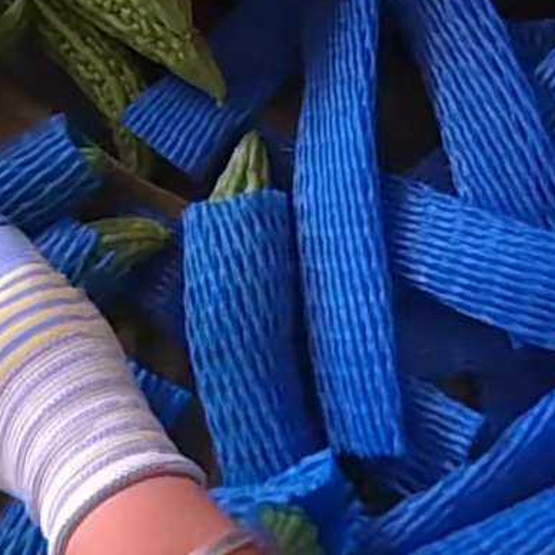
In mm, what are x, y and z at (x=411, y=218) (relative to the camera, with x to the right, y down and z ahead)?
(67, -31, 406)

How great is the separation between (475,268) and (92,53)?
238 millimetres

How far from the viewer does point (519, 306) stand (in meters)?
0.384

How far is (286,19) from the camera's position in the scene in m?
0.448

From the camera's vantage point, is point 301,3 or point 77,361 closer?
point 77,361

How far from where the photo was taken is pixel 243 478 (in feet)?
1.303

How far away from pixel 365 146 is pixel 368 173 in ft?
0.047

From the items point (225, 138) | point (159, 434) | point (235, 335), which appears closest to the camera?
point (159, 434)

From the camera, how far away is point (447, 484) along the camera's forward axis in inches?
15.44

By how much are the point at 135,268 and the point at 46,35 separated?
0.480 ft

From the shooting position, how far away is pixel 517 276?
0.383 m

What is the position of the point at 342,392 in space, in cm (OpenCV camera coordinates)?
(3.1, 5.3, 39.8)

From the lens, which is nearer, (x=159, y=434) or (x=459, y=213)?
(x=159, y=434)

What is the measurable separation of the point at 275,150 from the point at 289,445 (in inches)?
6.21

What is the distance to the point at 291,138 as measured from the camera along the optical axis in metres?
0.452

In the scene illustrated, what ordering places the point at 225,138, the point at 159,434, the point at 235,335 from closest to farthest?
the point at 159,434, the point at 235,335, the point at 225,138

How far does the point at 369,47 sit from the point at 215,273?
5.61 inches

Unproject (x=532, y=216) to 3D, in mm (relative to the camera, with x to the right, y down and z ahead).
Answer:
(126, -31, 403)

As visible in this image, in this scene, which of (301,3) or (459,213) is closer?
(459,213)

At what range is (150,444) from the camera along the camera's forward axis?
26.3 cm

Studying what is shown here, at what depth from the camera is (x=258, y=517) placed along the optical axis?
1.129ft

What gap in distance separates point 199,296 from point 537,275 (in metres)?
0.161

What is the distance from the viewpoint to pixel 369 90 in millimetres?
411
